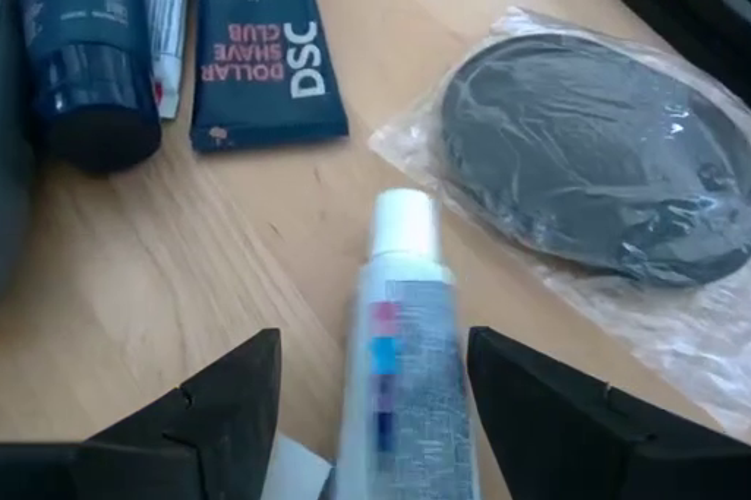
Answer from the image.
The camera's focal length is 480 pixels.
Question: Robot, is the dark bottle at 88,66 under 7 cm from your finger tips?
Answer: No

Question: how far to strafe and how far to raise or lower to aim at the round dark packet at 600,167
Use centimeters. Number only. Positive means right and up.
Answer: [6.7, 3.5]

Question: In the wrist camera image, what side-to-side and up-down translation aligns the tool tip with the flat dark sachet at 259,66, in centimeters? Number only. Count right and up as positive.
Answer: [-3.0, 6.2]

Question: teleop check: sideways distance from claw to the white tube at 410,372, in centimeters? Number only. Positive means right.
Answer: 0.7

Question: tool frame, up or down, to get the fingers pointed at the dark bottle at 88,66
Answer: up

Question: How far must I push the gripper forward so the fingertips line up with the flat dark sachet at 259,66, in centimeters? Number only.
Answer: 5.6

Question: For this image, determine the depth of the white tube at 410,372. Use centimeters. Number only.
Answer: 9.6

